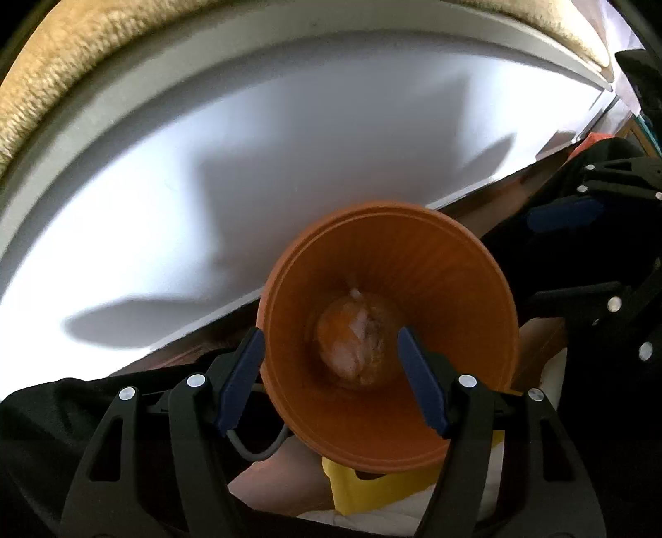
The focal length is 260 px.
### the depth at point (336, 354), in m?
Around 0.338 meters

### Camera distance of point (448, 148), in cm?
Around 26.4 centimeters

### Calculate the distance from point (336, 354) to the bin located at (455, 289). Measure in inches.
Around 7.0 inches

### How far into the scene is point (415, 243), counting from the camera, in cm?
Around 26.7 centimeters

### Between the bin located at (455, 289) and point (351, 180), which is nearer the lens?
Point (351, 180)

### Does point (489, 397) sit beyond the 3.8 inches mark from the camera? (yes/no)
No

